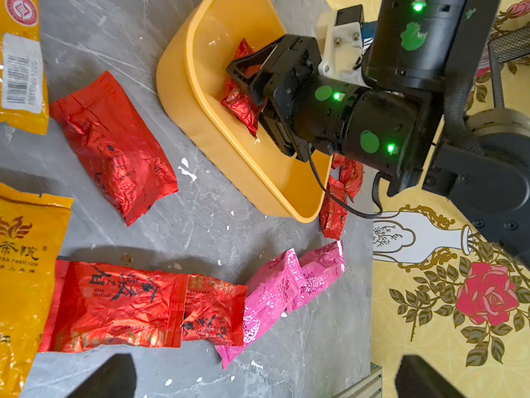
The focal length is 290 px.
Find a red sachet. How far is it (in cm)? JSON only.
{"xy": [120, 152], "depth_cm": 21.0}
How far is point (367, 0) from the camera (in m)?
0.637
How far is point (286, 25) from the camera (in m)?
0.466
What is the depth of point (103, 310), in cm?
20.1
